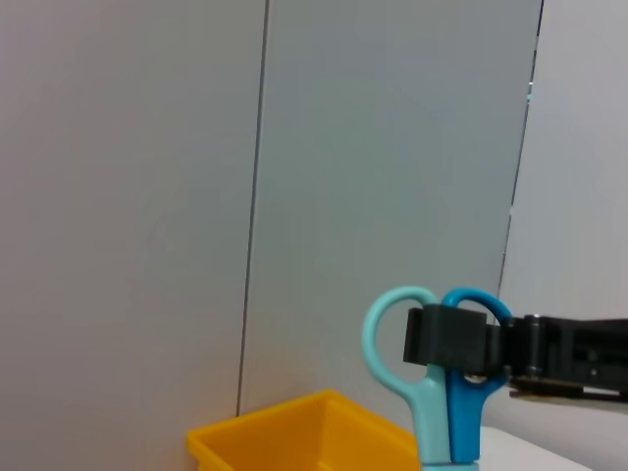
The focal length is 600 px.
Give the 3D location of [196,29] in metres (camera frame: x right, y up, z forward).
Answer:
(-0.067, 0.126, 0.365)

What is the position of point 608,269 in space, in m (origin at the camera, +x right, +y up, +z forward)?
(0.323, -0.033, 0.648)

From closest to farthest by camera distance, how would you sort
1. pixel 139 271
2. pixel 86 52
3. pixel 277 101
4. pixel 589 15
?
pixel 86 52 < pixel 139 271 < pixel 277 101 < pixel 589 15

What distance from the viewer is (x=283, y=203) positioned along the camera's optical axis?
0.442m

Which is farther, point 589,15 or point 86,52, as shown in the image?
point 589,15

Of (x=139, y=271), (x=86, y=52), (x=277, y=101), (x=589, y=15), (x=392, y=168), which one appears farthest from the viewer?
(x=589, y=15)

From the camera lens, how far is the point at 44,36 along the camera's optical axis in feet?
0.995

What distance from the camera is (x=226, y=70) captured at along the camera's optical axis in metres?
0.385

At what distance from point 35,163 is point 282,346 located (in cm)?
23.4

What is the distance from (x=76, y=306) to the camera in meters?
0.341

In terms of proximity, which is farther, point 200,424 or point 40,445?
point 200,424

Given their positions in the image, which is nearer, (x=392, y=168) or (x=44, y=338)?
(x=44, y=338)

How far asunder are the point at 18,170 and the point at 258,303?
194mm

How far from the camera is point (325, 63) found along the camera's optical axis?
0.446m

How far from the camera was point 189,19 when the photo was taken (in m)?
0.360

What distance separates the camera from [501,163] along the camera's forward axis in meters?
0.679

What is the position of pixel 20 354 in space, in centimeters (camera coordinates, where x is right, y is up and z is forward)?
(-15.3, -6.2, 32.3)

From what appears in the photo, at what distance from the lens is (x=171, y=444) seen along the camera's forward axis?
0.407 meters

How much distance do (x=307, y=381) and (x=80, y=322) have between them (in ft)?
0.704

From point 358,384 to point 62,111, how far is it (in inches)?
14.09

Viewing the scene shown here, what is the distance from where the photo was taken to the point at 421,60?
0.532 m

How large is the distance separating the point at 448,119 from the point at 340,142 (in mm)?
160

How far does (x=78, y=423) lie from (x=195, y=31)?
0.800 feet
